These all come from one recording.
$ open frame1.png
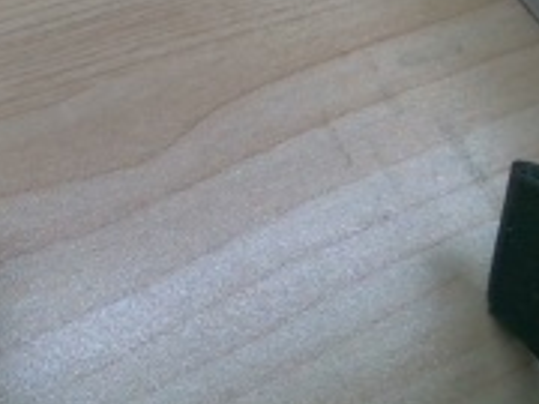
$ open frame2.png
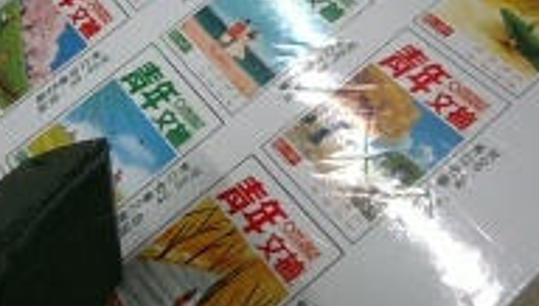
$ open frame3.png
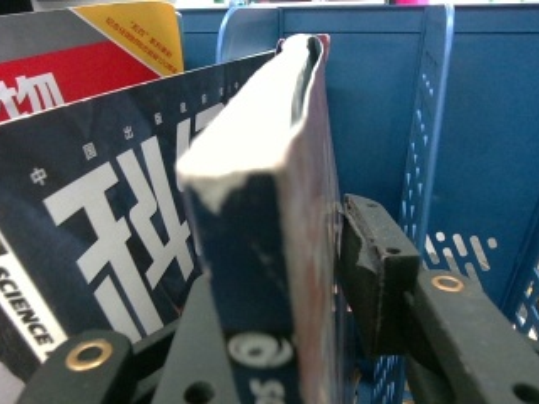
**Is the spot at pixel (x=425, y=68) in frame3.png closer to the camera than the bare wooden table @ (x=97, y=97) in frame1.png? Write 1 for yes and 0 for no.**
0

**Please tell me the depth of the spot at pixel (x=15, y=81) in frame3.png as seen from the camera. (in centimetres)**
15.0 centimeters

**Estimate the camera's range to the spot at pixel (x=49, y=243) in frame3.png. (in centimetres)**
6.1 centimeters

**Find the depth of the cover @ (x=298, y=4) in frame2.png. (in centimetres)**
11.8 centimeters

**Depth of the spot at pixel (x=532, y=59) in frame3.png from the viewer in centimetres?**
18.4 centimeters

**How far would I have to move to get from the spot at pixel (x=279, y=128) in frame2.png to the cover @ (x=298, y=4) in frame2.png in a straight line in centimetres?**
2.7 centimeters

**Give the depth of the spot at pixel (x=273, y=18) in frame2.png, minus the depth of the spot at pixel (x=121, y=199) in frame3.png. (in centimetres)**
3.7 centimeters

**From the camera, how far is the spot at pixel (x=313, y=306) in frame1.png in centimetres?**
10.4 centimeters

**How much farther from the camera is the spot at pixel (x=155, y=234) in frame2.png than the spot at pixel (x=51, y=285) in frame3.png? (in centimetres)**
4.2 centimeters

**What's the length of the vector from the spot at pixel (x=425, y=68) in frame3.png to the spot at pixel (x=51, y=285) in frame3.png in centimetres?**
17.6 centimeters

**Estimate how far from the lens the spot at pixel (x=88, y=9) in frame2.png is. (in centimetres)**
13.3 centimeters

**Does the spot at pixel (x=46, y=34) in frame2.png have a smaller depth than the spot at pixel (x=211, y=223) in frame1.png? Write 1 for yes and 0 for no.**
0

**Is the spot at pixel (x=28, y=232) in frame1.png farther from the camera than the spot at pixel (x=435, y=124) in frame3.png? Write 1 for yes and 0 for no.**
0

